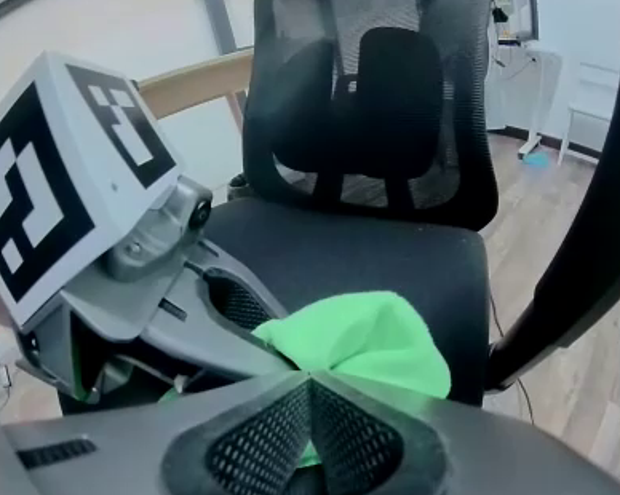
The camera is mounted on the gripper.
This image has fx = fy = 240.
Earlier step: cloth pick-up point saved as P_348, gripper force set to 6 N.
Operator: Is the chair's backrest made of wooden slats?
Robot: No, the chair's backrest is black mesh.
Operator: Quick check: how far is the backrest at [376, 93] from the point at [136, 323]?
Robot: Approximately 391 mm.
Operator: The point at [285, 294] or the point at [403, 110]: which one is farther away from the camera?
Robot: I'd go with the point at [403, 110].
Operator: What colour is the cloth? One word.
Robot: Green
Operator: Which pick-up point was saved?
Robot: The saved pick-up point was P_348.
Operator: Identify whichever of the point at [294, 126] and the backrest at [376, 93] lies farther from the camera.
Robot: Farther: the point at [294, 126]
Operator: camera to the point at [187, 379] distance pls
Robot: Estimated at 87 mm.
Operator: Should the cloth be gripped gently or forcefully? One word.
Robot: Gently
